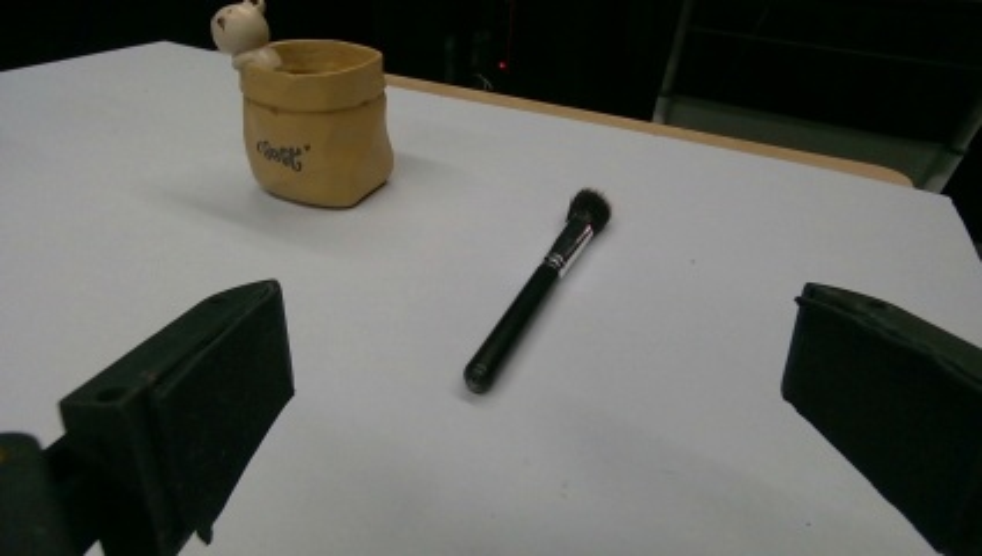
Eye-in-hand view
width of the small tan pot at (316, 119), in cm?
approx. 8.0 cm
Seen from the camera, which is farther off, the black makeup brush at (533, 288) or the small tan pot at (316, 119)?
the small tan pot
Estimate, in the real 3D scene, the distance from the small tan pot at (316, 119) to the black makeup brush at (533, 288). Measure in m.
approx. 0.144 m
